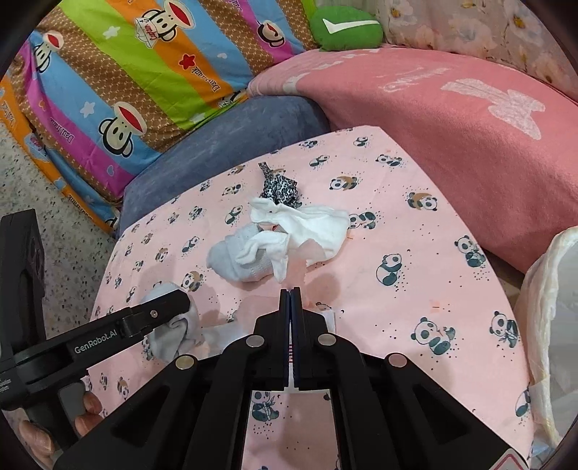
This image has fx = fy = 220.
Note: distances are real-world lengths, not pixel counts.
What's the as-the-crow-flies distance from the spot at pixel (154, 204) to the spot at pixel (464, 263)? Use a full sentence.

The direct distance between the spot at pixel (154, 204) and the spot at pixel (464, 263) works out to 629 millimeters.

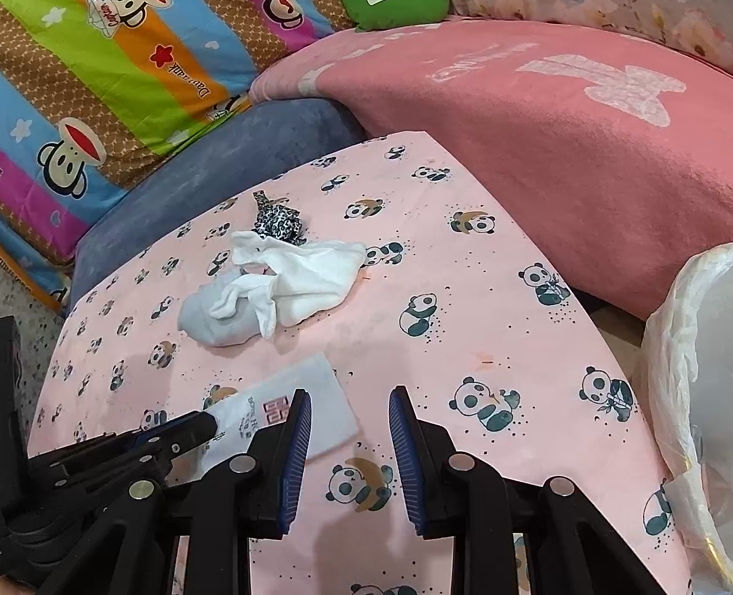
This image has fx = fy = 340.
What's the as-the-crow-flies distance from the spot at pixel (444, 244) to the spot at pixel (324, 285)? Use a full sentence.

The direct distance between the spot at pixel (444, 244) and the spot at pixel (324, 285) works out to 91 millimeters.

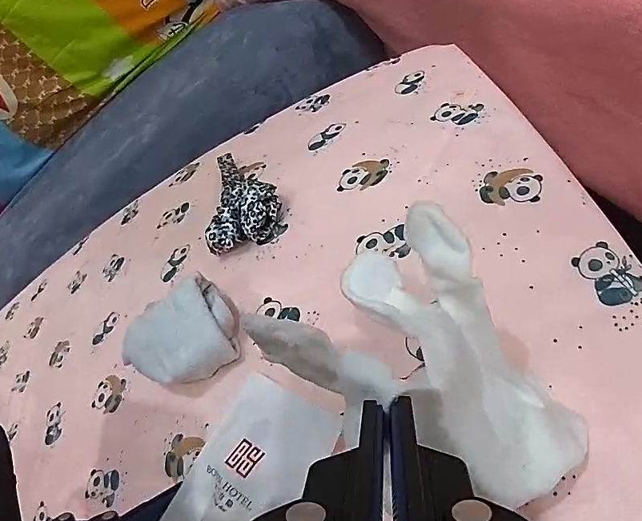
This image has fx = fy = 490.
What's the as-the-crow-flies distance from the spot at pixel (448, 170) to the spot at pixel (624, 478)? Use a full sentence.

The direct distance between the spot at pixel (448, 170) and the spot at pixel (624, 478) works out to 195 millimeters.

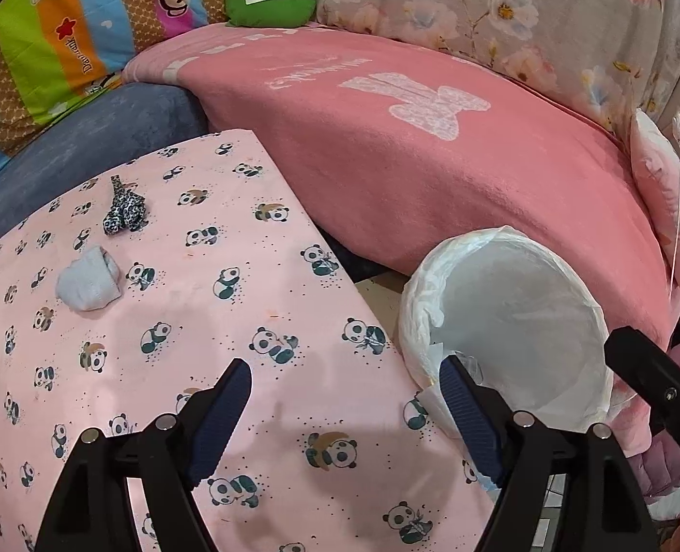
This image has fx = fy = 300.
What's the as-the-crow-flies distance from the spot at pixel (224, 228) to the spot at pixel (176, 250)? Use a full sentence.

The direct distance between the spot at pixel (224, 228) and the spot at pixel (176, 250) works out to 54 millimeters.

